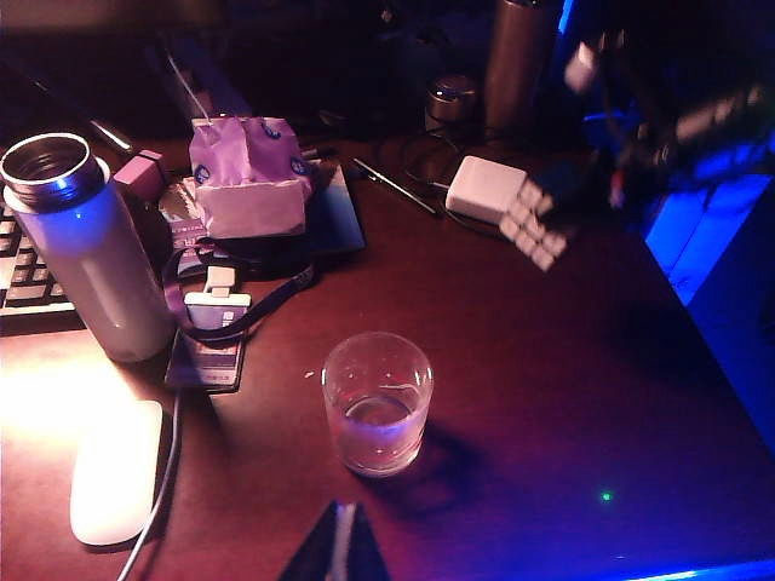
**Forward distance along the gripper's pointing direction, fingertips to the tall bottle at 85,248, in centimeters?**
Approx. 28.5 cm.

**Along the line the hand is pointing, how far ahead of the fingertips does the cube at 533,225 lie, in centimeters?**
Approx. 35.9 cm.

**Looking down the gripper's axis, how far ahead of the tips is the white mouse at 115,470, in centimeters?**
Approx. 23.2 cm.

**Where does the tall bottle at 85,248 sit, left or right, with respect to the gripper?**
Left.

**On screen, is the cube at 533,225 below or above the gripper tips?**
Above.

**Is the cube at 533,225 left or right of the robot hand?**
Right.

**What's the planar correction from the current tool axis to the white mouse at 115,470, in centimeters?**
20.5 cm to the left, then 24.0 cm down.

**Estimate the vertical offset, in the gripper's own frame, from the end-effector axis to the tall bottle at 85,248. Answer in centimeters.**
8.1 cm down.

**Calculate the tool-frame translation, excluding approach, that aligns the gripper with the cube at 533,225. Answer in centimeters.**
11.7 cm to the right, then 9.2 cm down.

